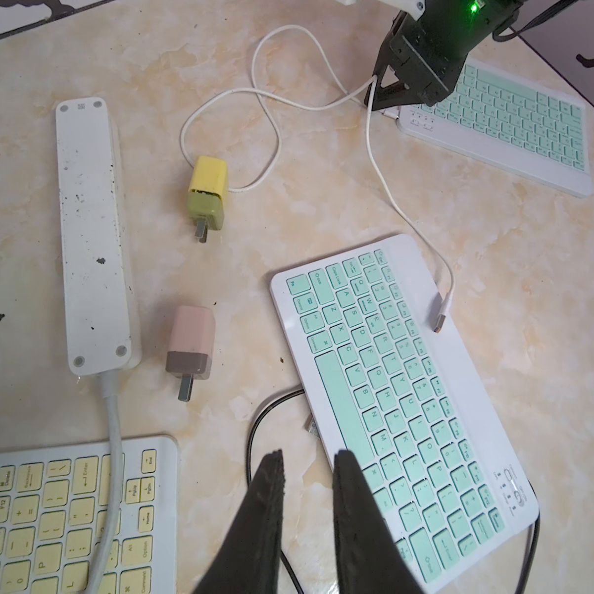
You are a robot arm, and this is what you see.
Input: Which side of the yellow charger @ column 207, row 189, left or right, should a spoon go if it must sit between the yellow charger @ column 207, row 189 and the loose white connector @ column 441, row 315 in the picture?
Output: Right
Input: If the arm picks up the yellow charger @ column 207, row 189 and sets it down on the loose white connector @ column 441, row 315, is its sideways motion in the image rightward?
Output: Yes
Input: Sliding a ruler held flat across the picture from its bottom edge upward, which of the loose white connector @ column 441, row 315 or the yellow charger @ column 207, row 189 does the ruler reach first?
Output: The loose white connector
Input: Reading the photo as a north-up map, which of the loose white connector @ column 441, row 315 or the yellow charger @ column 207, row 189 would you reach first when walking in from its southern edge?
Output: The loose white connector
